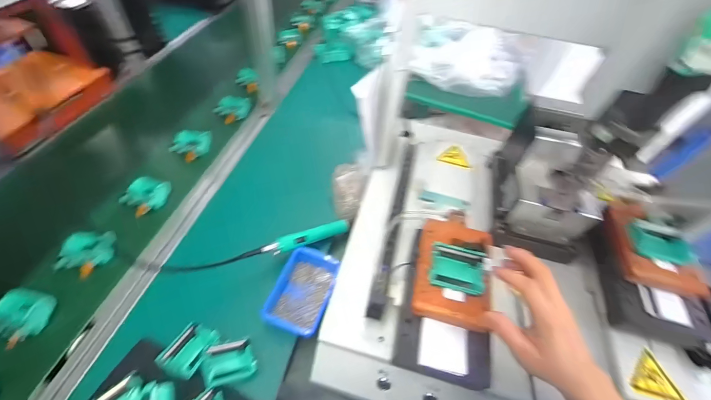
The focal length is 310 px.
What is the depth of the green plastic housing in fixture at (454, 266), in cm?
42.8
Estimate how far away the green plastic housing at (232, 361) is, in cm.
48.8
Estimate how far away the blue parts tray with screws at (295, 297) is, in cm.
58.5
